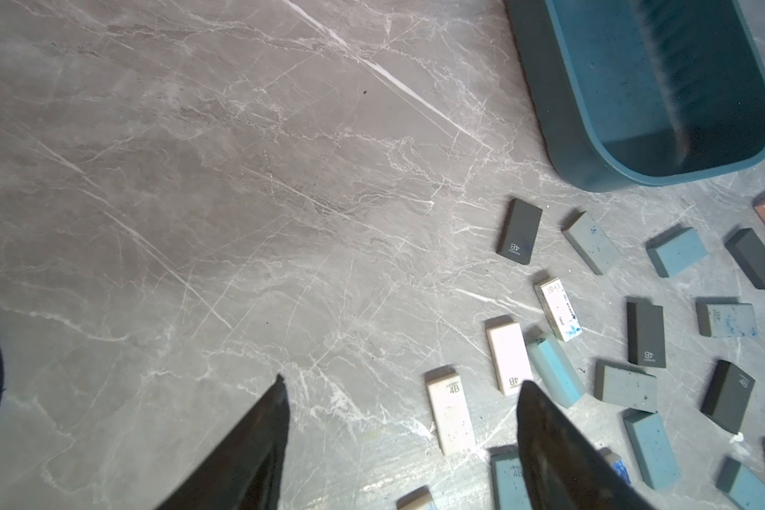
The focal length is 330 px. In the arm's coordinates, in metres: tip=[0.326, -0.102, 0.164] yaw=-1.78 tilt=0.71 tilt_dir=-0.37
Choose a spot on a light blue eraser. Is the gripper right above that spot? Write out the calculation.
Light blue eraser: pixel (564, 385)
Spot straight below the gripper: (377, 337)
Error right in the image ≈ 0.136 m
Error up in the image ≈ -0.032 m
Image right, in the arm's axes = (cos(yaw), sin(yaw)) = (cos(-1.78), sin(-1.78)) = (-0.208, -0.978)
Image up, in the arm's axes = (-sin(yaw), cos(yaw)) = (0.978, -0.208)
Move = error right * image right + error up * image up = 0.136 * (-0.208, -0.978) + (-0.032) * (0.978, -0.208) = (-0.060, -0.126) m
New position = tip + move = (0.326, -0.102) + (-0.060, -0.126) = (0.266, -0.228) m
Distance to move = sqrt((-0.060)^2 + (-0.126)^2) = 0.140 m
Lined up (within 0.02 m)? 0.140 >= 0.02, so no
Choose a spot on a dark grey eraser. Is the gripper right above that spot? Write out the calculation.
Dark grey eraser: pixel (747, 248)
Spot straight below the gripper: (377, 337)
Error right in the image ≈ 0.320 m
Error up in the image ≈ 0.064 m
Image right, in the arm's axes = (cos(yaw), sin(yaw)) = (cos(-1.78), sin(-1.78)) = (-0.208, -0.978)
Image up, in the arm's axes = (-sin(yaw), cos(yaw)) = (0.978, -0.208)
Move = error right * image right + error up * image up = 0.320 * (-0.208, -0.978) + 0.064 * (0.978, -0.208) = (-0.004, -0.326) m
New position = tip + move = (0.326, -0.102) + (-0.004, -0.326) = (0.322, -0.428) m
Distance to move = sqrt((-0.004)^2 + (-0.326)^2) = 0.326 m
Lined up (within 0.02 m)? 0.326 >= 0.02, so no
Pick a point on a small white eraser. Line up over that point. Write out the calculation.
Small white eraser: pixel (554, 301)
Spot straight below the gripper: (377, 337)
Error right in the image ≈ 0.134 m
Error up in the image ≈ 0.023 m
Image right, in the arm's axes = (cos(yaw), sin(yaw)) = (cos(-1.78), sin(-1.78)) = (-0.208, -0.978)
Image up, in the arm's axes = (-sin(yaw), cos(yaw)) = (0.978, -0.208)
Move = error right * image right + error up * image up = 0.134 * (-0.208, -0.978) + 0.023 * (0.978, -0.208) = (-0.005, -0.136) m
New position = tip + move = (0.326, -0.102) + (-0.005, -0.136) = (0.321, -0.238) m
Distance to move = sqrt((-0.005)^2 + (-0.136)^2) = 0.136 m
Already lined up (within 0.02 m)? 0.136 >= 0.02, so no
